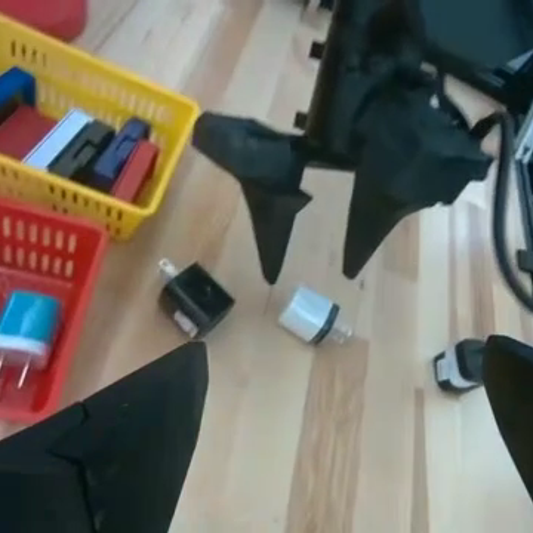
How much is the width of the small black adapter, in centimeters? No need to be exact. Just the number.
4
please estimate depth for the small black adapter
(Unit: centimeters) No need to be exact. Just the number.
31
